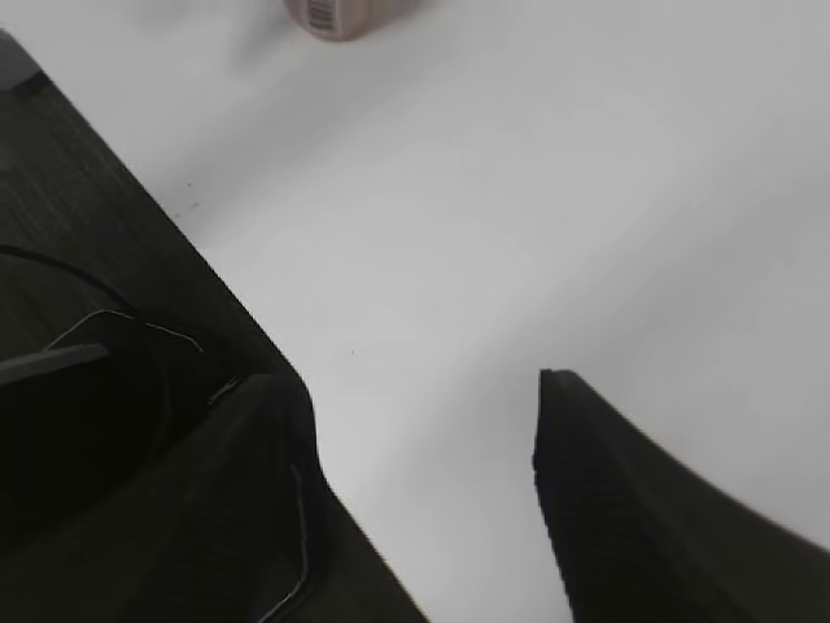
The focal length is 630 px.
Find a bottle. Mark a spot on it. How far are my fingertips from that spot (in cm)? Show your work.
Where the fingertips would meet: at (412, 421), depth ≈ 12.1 cm
Bottle: at (332, 20), depth ≈ 44.0 cm
Ahead = object depth − fingertip depth = 44.0 − 12.1 = 31.9 cm
Right of the fingertips ≈ -5.8 cm
Down from the fingertips ≈ -20.9 cm
Straight-line distance = √(ahead² + right² + down²) = √(31.9² + (-5.8)² + (-20.9)²) = 38.6 cm
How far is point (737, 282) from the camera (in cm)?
40.7
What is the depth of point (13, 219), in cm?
120.9
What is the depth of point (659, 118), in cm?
43.3
